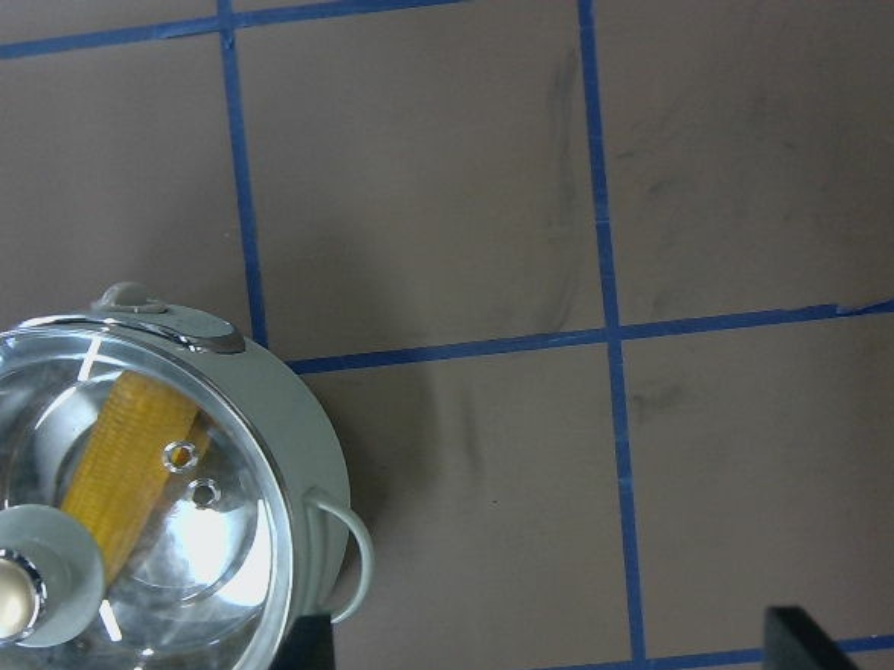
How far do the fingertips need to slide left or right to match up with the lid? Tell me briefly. 0.224 m left.
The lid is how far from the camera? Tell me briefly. Somewhere near 0.399 m.
